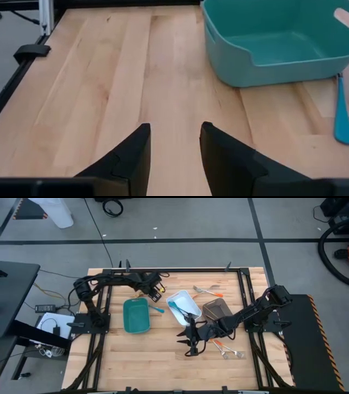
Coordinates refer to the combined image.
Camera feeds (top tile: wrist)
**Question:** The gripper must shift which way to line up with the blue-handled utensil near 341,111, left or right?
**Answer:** right

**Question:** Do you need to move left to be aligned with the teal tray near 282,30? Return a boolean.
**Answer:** false

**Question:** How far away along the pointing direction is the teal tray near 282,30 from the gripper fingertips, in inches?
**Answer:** 12.0 in

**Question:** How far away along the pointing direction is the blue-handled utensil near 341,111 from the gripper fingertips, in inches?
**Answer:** 6.1 in

